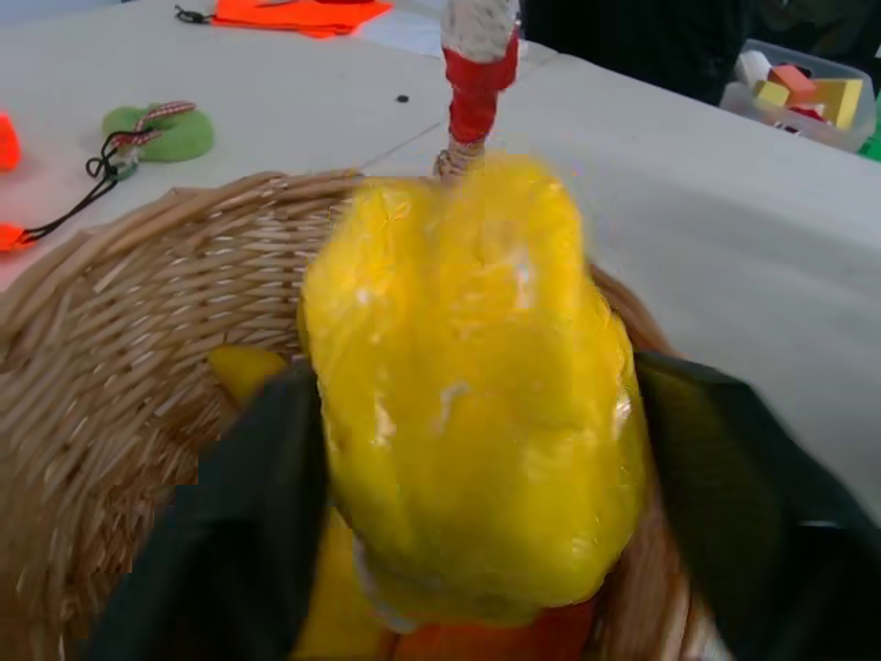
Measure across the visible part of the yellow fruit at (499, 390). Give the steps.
Actual size ≈ 4.8 cm
Opposite edges: (323, 423), (632, 366)
Size in pixels = √((632 - 323)² + (423 - 366)²) = 314 px
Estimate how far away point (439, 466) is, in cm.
7.1
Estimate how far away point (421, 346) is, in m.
0.074
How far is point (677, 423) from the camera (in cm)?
8.0
